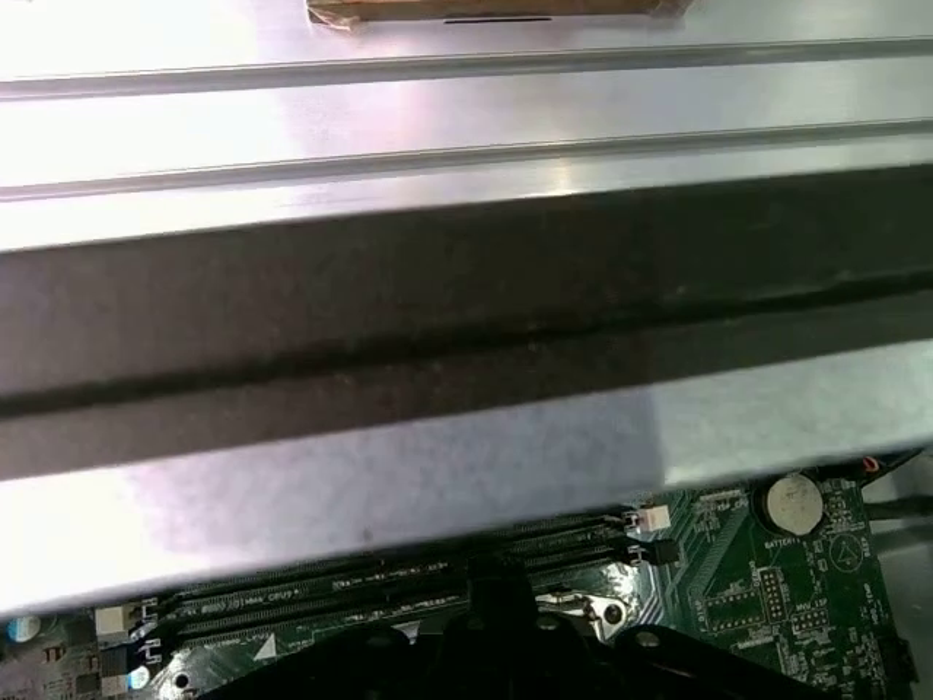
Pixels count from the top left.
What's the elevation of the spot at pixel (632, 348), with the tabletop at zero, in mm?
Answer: 167
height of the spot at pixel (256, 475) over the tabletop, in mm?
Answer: 168
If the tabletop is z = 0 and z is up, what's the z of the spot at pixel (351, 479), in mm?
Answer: 167
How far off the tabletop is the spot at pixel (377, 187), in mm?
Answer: 0
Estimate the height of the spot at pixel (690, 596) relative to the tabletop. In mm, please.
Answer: 18
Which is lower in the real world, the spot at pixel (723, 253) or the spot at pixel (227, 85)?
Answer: spot at pixel (227, 85)
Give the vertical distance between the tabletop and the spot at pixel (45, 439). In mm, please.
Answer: 168
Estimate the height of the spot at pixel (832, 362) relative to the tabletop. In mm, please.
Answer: 167
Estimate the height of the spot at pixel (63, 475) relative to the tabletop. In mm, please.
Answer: 168
